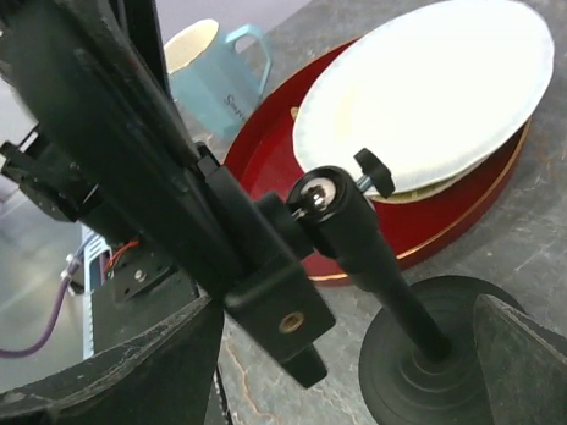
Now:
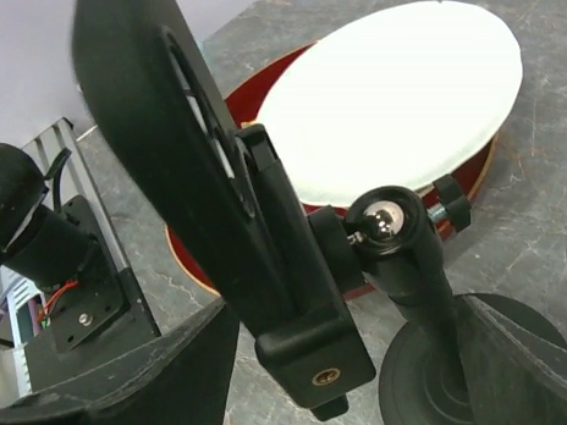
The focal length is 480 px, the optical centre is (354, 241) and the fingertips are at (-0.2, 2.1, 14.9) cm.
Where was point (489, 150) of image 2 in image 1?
[514, 150]
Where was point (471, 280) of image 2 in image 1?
[478, 276]
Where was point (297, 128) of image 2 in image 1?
[335, 116]
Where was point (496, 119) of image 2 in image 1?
[516, 120]
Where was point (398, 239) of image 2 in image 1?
[330, 209]
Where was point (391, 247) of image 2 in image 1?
[325, 215]
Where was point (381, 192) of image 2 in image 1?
[318, 171]
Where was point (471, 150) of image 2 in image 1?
[486, 149]
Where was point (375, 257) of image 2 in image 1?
[315, 225]
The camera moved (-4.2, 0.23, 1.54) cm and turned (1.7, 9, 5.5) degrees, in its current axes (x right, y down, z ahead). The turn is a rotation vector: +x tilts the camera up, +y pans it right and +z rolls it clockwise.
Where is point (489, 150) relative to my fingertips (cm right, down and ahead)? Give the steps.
Same point in image 1: (514, 150)
Lens distortion: small
With the camera's turn undone = (514, 150) rotated by (-1.7, -9, -5.5) degrees = (425, 157)
Parallax in x = 425 - 489 = -64 px
Pixels from centre = 425 - 354 = 71 px
Depth = (focal length * move right - pixels from centre * move ahead) / parallax = (480 * (-4.2) - 71 * 1.54) / (-64) = (-2016 - 109.34) / (-64) = -2125.34 / (-64) = 33.2 cm
Right of the camera = (x - centre x) * depth / focal length = (489 - 354) * 33.2 / 480 = 9.3 cm
Down from the camera = (y - centre y) * depth / focal length = (150 - 241) * 33.2 / 480 = -6.3 cm
Offset = (right, down, depth) - fingertips = (9.3, -6.3, 33.2) - (-0.2, 2.1, 14.9) = (9.5, -8.4, 18.3) cm
Between the fingers? no
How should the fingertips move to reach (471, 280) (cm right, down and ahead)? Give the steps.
Same point in image 1: (478, 276)
Lens distortion: small
With the camera's turn undone = (478, 276) rotated by (-1.7, -9, -5.5) degrees = (404, 281)
Parallax in x = 404 - 471 = -67 px
Pixels from centre = 404 - 354 = 50 px
Depth = (focal length * move right - pixels from centre * move ahead) / parallax = (480 * (-4.2) - 50 * 1.54) / (-67) = (-2016 - 77) / (-67) = -2093 / (-67) = 31.2 cm
Right of the camera = (x - centre x) * depth / focal length = (471 - 354) * 31.2 / 480 = 7.6 cm
Down from the camera = (y - centre y) * depth / focal length = (280 - 241) * 31.2 / 480 = 2.5 cm
Offset = (right, down, depth) - fingertips = (7.6, 2.5, 31.2) - (-0.2, 2.1, 14.9) = (7.8, 0.4, 16.3) cm
Between the fingers? no
